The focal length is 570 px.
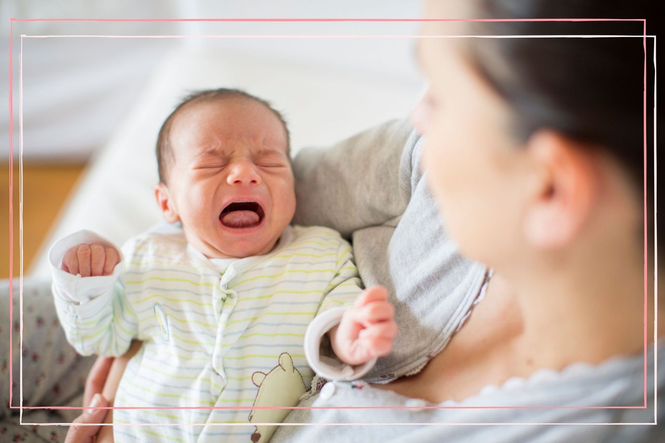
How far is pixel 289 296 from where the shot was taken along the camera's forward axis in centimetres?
54

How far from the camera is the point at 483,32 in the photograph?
42 cm

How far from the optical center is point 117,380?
2.05ft

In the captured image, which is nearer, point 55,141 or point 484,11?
point 484,11

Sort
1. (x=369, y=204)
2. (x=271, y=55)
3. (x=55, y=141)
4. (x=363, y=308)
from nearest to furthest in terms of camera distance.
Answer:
(x=363, y=308)
(x=369, y=204)
(x=271, y=55)
(x=55, y=141)

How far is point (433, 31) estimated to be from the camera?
1.54ft

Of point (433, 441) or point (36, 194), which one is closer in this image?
point (433, 441)

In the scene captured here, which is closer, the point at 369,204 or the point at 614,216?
the point at 614,216

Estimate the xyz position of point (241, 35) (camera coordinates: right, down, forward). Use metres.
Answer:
(-0.10, -0.20, 0.62)

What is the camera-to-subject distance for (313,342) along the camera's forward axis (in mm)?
501

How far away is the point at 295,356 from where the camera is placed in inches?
20.6

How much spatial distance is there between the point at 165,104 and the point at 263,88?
125mm

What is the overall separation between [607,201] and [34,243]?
0.97m

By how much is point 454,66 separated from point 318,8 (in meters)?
0.26

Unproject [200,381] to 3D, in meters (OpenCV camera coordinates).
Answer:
(-0.12, 0.15, 0.53)

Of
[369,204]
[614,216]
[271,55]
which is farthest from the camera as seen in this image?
[271,55]

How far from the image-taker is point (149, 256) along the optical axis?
602mm

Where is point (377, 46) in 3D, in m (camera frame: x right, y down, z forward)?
(0.05, -0.20, 0.66)

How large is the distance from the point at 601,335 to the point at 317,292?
247mm

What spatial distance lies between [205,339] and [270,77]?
15.4 inches

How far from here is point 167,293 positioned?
0.57 m

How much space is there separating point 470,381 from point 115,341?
0.38 m

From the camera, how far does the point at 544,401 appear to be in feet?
1.49
